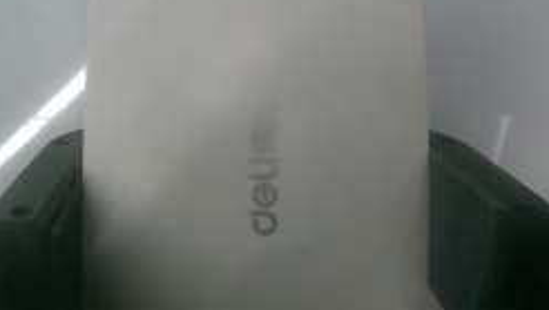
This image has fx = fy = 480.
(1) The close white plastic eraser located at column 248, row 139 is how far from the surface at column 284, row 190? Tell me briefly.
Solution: Straight line: 0.4 in.
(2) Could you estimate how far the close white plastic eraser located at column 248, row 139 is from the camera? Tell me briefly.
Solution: The camera is 3.4 in from the close white plastic eraser located at column 248, row 139.
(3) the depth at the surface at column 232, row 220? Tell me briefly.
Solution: About 3.3 in from the camera.
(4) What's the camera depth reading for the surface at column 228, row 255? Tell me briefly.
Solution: That's 3.3 in.
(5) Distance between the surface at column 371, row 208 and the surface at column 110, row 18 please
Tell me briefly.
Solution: Roughly 2.3 in in a straight line.
